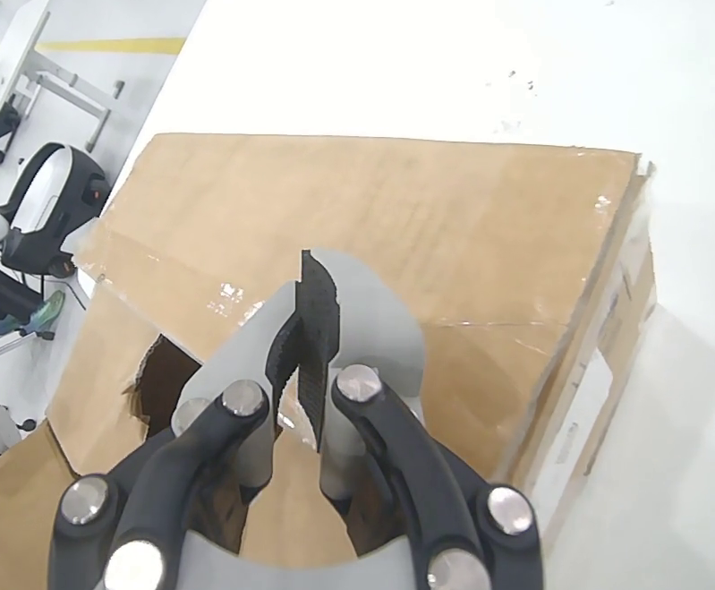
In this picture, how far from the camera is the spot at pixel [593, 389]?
16.0 cm

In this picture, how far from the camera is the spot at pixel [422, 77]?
38.7 cm

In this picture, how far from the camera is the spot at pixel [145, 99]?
211.3 cm

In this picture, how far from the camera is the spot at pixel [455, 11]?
38.3 cm

